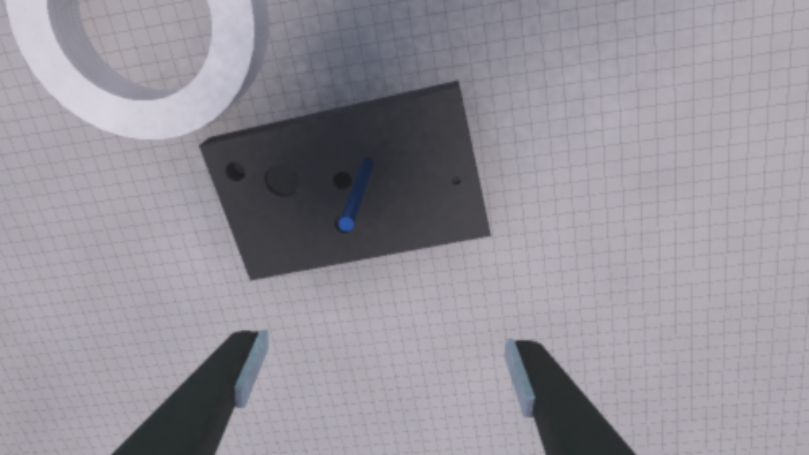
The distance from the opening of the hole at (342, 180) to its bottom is 8 mm.
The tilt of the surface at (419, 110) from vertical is 90 deg.
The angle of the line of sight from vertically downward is 26 deg.
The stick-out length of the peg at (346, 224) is 70 mm.
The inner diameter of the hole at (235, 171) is 10 mm.
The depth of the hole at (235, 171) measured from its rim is 12 mm.
